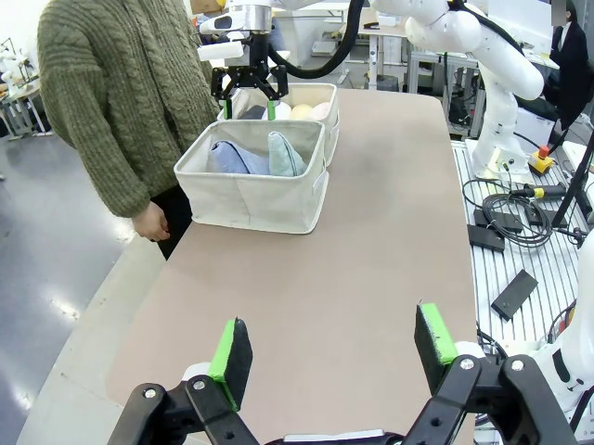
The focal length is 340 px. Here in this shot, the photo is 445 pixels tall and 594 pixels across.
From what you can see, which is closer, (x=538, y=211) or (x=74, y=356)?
(x=538, y=211)

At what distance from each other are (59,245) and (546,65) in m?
3.836

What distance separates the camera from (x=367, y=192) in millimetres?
752

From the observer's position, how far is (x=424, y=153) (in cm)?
84.6

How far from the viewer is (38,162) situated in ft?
10.225

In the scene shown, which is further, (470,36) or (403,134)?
(403,134)

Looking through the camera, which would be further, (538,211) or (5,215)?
(5,215)

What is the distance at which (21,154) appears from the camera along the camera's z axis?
343.1 cm

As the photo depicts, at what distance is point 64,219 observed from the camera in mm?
2301

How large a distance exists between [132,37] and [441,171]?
796mm

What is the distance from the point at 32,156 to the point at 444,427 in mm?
4750

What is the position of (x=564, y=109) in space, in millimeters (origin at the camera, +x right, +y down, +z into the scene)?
(2154, -928, 1938)

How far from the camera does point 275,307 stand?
56.4cm

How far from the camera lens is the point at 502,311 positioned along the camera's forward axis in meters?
0.638

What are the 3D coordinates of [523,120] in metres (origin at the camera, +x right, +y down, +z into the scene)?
(1.654, -0.759, 1.946)

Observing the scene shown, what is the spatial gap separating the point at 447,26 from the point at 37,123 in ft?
17.649

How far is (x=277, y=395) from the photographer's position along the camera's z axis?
1.487 ft

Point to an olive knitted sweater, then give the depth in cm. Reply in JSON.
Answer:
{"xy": [121, 92], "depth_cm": 62.6}
